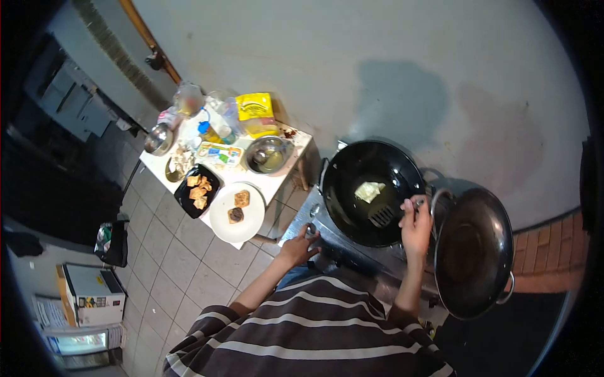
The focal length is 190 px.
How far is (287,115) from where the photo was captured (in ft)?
2.72

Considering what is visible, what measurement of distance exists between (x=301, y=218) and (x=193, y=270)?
50.90 inches

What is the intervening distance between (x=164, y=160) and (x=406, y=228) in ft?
3.85

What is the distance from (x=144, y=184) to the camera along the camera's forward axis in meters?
1.71

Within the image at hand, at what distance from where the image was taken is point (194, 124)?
3.246ft

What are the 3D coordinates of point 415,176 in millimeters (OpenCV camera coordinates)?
(363, -31, 526)

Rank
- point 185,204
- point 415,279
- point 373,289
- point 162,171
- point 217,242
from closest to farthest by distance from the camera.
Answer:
point 415,279 < point 373,289 < point 185,204 < point 162,171 < point 217,242

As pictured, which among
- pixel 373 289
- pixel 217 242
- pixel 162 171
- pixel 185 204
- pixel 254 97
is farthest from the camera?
pixel 217 242

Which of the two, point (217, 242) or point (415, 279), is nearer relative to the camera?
point (415, 279)

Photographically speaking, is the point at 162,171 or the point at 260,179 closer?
the point at 260,179

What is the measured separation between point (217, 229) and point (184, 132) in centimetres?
64.5

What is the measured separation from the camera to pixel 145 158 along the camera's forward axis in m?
0.95

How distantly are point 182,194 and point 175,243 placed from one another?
1003 millimetres

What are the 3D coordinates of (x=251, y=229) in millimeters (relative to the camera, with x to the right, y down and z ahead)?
(-190, 172, 747)

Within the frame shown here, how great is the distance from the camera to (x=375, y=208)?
1.848 ft

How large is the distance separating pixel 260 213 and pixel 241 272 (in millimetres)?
904

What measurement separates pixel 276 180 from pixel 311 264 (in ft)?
1.28

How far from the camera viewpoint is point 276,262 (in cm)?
43.2

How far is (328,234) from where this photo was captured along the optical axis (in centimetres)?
58.8

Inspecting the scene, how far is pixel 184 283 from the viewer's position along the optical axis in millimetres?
1349

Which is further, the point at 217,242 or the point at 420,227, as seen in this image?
the point at 217,242

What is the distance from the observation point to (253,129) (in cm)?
82.0

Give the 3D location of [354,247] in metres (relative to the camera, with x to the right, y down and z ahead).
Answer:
(0.171, 0.189, 0.562)
